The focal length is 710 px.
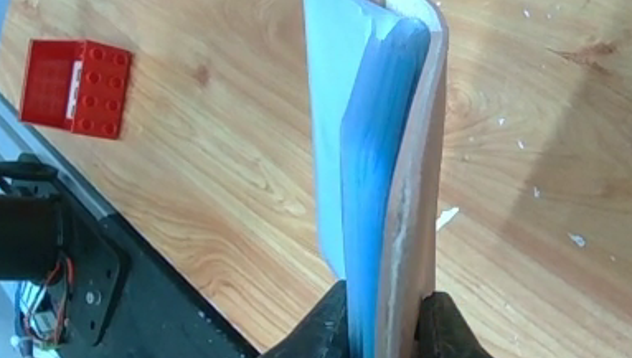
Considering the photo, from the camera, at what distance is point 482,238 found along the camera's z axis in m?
0.288

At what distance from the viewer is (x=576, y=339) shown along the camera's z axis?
0.824ft

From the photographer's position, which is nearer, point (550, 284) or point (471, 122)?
point (550, 284)

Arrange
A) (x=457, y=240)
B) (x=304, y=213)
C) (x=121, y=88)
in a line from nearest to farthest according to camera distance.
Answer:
(x=457, y=240) < (x=304, y=213) < (x=121, y=88)

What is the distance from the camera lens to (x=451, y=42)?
0.312 meters

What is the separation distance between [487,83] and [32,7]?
1.654 feet

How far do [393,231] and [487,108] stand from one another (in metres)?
0.202

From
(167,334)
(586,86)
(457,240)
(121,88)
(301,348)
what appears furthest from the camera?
(121,88)

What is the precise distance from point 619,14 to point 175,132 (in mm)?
300

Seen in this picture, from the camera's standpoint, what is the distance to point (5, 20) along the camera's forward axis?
0.715 metres

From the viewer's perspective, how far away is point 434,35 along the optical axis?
0.125 m

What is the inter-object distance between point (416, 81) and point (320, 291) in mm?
251

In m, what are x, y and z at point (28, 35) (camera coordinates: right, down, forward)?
(-0.247, -0.125, 0.668)

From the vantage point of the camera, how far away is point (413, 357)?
0.108 m

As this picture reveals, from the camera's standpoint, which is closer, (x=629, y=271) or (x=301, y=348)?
(x=301, y=348)

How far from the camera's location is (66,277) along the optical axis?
1.771ft

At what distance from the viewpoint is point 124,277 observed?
494mm

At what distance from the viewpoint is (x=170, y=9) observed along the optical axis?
0.495m

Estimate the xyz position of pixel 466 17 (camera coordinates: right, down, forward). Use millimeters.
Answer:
(67, -71, 308)

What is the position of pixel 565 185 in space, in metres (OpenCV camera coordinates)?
(0.096, 0.002, 0.263)

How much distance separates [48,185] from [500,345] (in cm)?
41.8

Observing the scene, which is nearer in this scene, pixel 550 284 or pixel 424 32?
pixel 424 32

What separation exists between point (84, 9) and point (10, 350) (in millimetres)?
288
